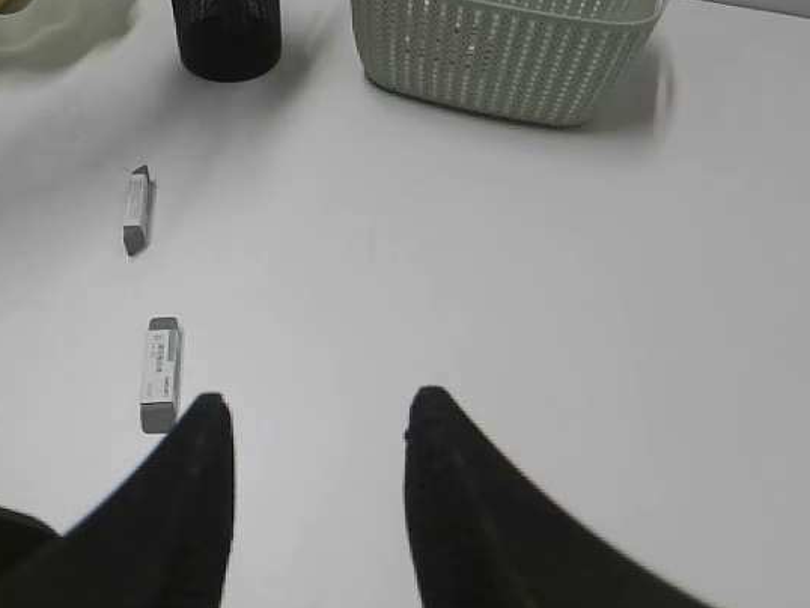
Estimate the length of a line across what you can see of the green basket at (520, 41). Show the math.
Physical size ≈ 17.7 cm
Opposite edges: (357, 44), (643, 44)
Apparent size = 643 − 357 = 286 px
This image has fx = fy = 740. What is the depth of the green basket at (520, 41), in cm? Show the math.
Depth = focal length × physical size ÷ apparent size = 740 × 17.7 ÷ 286 = 45.8 cm
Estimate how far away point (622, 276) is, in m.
0.415
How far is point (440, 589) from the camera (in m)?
0.098
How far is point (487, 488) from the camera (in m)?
0.088
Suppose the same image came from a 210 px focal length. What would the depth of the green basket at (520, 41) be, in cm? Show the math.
Depth = focal length × physical size ÷ apparent size = 210 × 17.7 ÷ 286 = 13.0 cm
